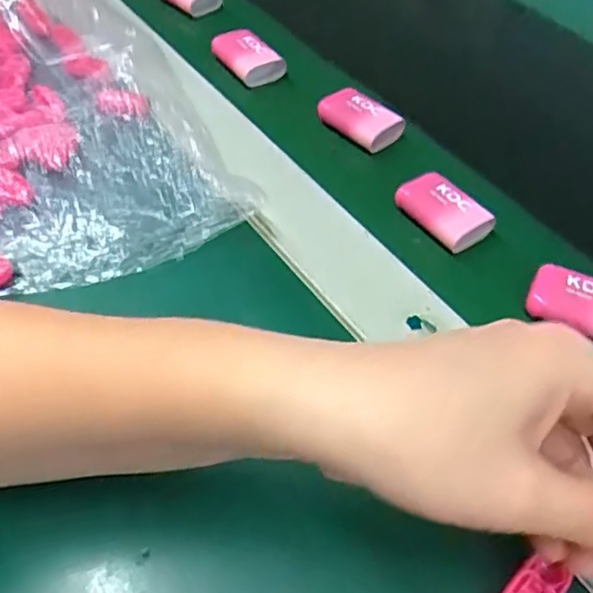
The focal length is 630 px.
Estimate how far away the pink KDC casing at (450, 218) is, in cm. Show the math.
Endpoints: (407, 181), (481, 240)
True size ≈ 5.4 cm
Size in pixels = √((481 - 407)² + (240 - 181)²) = 95 px
Depth = focal length · true size / size in pixels = 630 · 5.4 / 95 = 35.8 cm
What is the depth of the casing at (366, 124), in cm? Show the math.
Endpoints: (325, 96), (395, 142)
True size ≈ 5.5 cm
Size in pixels = √((395 - 325)² + (142 - 96)²) = 84 px
Depth = focal length · true size / size in pixels = 630 · 5.5 / 84 = 41.2 cm
